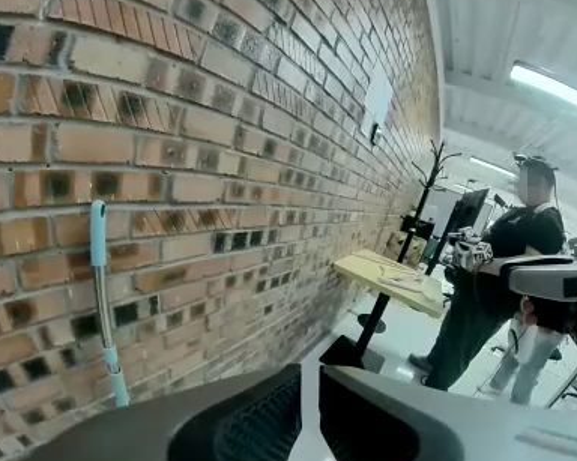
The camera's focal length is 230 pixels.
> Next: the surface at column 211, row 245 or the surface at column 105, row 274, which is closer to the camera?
The surface at column 105, row 274
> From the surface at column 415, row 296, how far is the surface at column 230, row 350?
88.2cm
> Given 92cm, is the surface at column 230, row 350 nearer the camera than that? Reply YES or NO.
YES
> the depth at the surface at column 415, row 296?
98.3cm
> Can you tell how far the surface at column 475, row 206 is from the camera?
221.6cm
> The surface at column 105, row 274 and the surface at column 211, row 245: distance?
22.6cm
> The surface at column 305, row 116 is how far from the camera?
60.3cm
